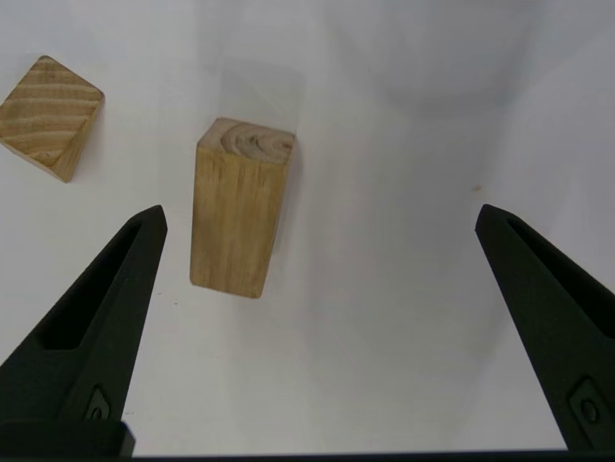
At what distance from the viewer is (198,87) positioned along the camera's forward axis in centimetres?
14.9

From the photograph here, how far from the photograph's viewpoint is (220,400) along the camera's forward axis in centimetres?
25.7

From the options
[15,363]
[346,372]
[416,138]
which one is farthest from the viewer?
[346,372]

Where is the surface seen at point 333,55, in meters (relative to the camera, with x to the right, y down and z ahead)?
(0.009, -0.059, 0.139)

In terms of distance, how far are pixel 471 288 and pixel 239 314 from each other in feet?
0.37

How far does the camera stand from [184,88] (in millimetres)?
150

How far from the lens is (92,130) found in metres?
0.16

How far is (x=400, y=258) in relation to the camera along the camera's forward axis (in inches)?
7.23

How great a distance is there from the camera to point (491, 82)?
0.460 ft

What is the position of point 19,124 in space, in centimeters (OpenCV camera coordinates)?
(-10.1, -3.7, 14.2)

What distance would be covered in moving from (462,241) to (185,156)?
120 mm

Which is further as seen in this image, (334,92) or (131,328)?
(334,92)

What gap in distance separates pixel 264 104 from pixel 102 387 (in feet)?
0.36

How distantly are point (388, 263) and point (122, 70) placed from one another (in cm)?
13.2

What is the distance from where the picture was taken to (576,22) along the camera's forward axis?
0.13 m

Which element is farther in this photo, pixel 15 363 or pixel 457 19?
pixel 457 19

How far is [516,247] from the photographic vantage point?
104mm
